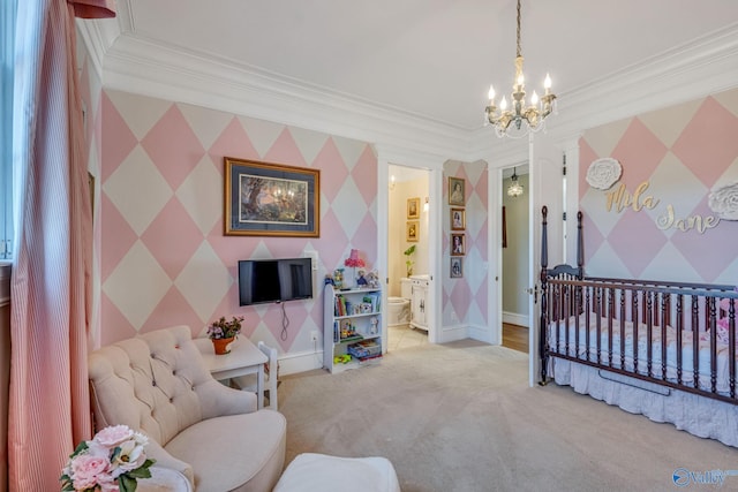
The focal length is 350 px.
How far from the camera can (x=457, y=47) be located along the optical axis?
8.82 feet

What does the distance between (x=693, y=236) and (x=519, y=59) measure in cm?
216

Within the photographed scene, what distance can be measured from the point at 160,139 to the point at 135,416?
88.4 inches

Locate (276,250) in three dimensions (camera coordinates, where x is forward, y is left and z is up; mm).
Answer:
(3377, 897, -45)

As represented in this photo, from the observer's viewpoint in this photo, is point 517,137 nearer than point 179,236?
No

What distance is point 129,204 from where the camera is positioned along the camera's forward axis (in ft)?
8.95

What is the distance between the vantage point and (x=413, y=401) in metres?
2.82

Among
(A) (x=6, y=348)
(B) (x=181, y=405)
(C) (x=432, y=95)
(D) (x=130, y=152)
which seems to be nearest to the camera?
(A) (x=6, y=348)

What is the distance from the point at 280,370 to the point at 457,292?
254 centimetres

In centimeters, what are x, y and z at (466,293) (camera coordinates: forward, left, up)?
(485, -135, -66)

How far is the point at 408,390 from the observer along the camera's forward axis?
9.99 feet

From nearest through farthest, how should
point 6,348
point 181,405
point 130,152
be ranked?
point 6,348 → point 181,405 → point 130,152

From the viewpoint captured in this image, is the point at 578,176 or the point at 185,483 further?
the point at 578,176

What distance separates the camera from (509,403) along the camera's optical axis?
2764 millimetres

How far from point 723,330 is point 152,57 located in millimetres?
4596

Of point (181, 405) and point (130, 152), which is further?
point (130, 152)

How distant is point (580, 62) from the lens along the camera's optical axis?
2.93m

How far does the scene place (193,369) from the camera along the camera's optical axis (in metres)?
1.90

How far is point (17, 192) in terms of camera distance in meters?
1.13

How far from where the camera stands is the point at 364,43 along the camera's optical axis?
264 cm

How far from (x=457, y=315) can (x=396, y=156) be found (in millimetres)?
2278

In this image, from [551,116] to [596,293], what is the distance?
2052 mm

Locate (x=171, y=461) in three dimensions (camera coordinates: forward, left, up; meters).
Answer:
(1.27, 0.72, -0.78)
